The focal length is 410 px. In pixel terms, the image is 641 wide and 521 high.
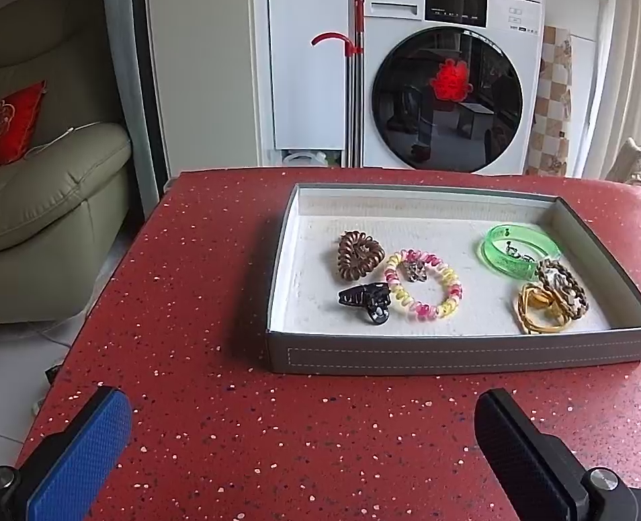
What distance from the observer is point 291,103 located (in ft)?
4.154

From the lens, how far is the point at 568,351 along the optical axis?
239 mm

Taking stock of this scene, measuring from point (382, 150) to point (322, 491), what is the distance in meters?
1.230

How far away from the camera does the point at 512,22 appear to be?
1034 mm

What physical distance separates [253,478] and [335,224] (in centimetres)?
26.5

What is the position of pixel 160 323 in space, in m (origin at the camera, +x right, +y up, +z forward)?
(-0.122, -0.048, 0.299)

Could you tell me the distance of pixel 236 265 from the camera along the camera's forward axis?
0.362 meters

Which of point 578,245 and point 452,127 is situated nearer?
point 578,245

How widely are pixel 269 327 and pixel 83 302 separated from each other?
87.4 centimetres

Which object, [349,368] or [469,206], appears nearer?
[349,368]

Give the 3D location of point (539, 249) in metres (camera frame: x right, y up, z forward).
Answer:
(0.217, 0.012, 0.369)

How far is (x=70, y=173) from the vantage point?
2.463ft

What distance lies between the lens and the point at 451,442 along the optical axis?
0.701 ft

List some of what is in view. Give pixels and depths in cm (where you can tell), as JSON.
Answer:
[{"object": "pink-yellow spiral bracelet", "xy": [422, 286]}, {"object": "braided bracelet", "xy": [563, 286]}, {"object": "red table", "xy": [297, 485], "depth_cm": 19.4}, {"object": "grey tray", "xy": [457, 353], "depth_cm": 24.0}, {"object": "green bangle", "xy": [522, 248]}, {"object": "brown spiral hair tie", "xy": [359, 254]}]

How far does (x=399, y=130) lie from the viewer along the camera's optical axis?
49.80 inches

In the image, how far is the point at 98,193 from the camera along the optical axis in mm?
874

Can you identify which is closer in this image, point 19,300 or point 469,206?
point 469,206

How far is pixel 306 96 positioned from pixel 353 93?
0.265 metres
